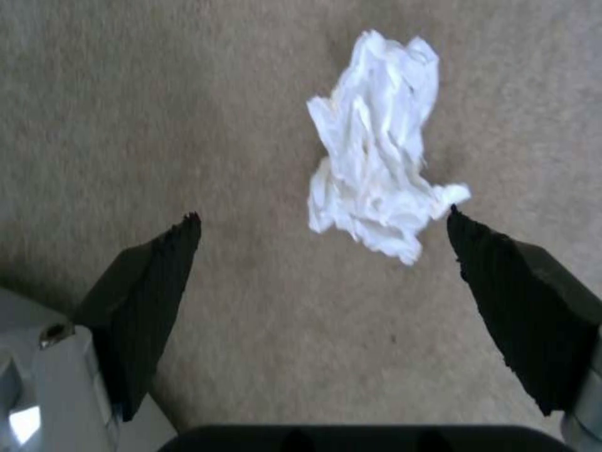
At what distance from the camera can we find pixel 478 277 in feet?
0.349

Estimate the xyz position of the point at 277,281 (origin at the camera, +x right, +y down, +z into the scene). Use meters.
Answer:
(-0.019, 0.032, 0.232)

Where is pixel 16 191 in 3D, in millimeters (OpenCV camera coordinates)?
(-207, -18, 220)

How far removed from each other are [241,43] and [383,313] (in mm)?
178

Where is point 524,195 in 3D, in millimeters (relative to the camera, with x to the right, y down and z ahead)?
(161, -16, 219)

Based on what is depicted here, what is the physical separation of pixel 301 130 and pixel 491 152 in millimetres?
134

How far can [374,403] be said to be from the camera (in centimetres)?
25.1

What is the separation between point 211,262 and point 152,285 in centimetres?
14.4

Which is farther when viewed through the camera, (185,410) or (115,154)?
(185,410)

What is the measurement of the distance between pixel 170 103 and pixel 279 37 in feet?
0.267

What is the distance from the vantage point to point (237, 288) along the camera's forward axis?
0.233 meters

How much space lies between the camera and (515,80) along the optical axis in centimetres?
20.4

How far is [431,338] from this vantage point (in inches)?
9.44

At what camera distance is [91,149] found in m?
0.214

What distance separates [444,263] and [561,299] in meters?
0.159

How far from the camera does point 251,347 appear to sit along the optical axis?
0.242m

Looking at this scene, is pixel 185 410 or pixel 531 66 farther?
pixel 185 410

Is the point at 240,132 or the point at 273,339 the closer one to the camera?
the point at 240,132

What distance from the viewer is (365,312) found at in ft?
0.775

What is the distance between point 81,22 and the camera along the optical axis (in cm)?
19.9

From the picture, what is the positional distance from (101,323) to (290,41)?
0.175 m
